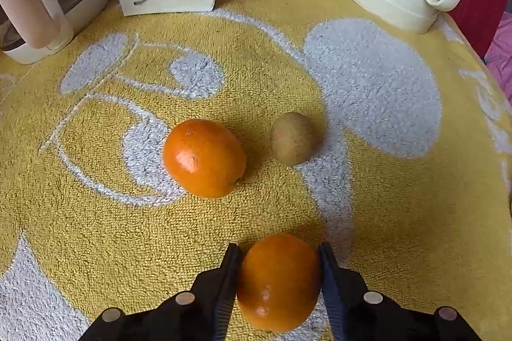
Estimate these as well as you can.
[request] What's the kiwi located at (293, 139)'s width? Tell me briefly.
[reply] 2.5 cm wide.
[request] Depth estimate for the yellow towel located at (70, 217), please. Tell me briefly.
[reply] 11.3 cm or so.
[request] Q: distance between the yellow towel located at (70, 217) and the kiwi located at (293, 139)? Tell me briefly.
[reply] My estimate is 14.0 cm.
